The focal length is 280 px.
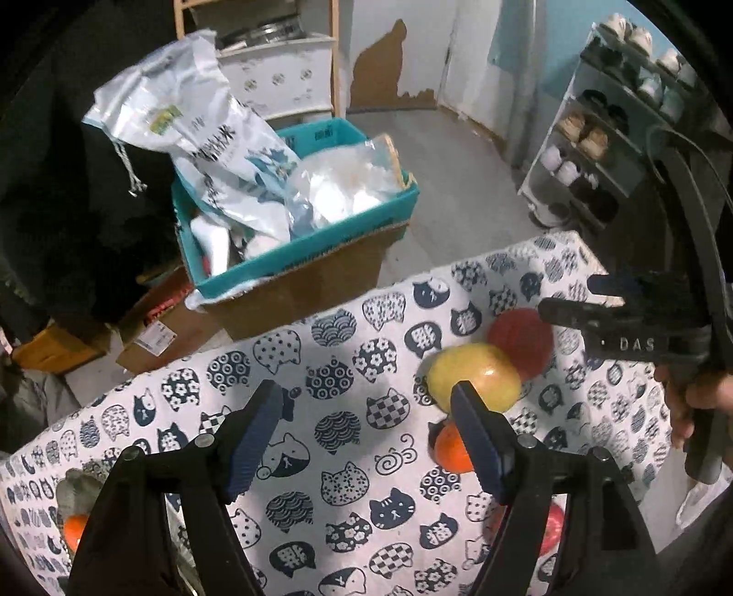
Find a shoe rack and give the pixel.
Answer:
(609, 137)

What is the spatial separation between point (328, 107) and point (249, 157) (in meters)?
0.26

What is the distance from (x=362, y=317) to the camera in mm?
252

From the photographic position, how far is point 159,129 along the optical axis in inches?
7.89

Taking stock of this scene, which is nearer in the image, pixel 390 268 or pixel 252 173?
pixel 252 173

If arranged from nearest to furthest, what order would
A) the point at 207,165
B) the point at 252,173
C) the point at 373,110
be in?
the point at 207,165, the point at 252,173, the point at 373,110

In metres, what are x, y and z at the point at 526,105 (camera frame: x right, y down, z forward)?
(0.730, -0.919, 0.858)

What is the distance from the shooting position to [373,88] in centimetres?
114.9

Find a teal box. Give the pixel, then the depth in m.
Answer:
[320,243], 0.357 m

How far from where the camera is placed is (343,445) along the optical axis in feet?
0.72

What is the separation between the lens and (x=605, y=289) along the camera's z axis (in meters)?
0.18

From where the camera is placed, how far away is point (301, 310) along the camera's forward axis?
1.537ft

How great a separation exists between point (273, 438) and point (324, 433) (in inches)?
1.72

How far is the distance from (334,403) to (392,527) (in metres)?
0.13

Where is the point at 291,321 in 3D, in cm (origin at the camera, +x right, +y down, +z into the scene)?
(-12.7, 2.0, 47.7)

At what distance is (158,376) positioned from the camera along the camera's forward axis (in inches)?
7.98

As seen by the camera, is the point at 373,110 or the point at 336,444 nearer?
the point at 336,444

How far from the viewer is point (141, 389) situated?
19.9cm

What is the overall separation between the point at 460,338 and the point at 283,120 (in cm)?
51.5
